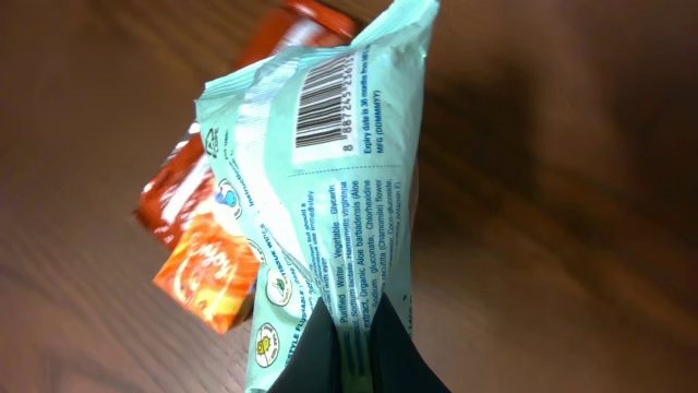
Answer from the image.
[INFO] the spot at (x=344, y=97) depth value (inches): 3.1
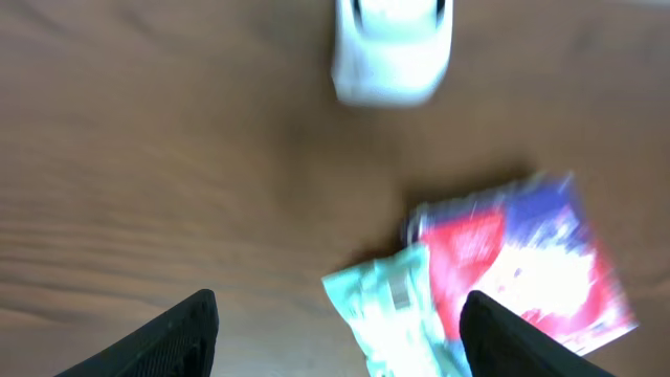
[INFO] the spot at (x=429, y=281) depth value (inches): 9.1
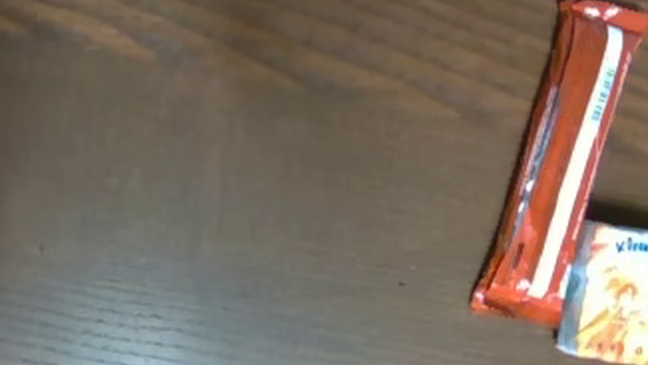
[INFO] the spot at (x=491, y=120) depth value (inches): 14.0
